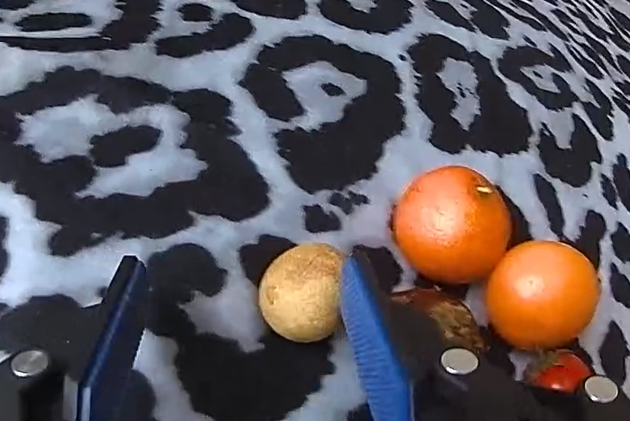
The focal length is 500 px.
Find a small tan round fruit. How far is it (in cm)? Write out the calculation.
Location: (300, 285)
Opposite edges: (295, 341), (303, 244)
Size in the image = sqrt((303 - 295)**2 + (341 - 244)**2) = 97 px
True size ~ 2.7 cm
Distance = focal length * true size / size in the image = 500 * 2.7 / 97 = 13.9 cm
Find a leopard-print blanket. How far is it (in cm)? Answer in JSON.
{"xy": [198, 56], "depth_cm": 20.0}
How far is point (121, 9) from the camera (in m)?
0.209
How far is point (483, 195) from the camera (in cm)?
14.5
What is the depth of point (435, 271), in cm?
14.7
